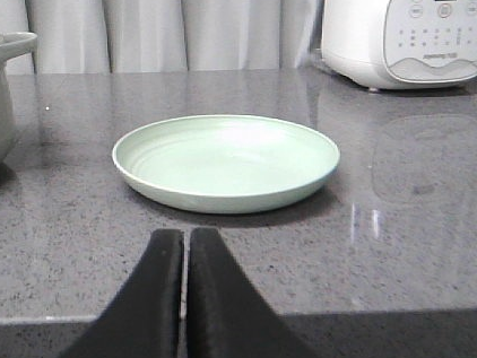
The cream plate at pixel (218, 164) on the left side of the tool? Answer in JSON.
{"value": false}
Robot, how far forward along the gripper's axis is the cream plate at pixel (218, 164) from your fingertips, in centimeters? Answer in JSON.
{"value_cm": 36.5}
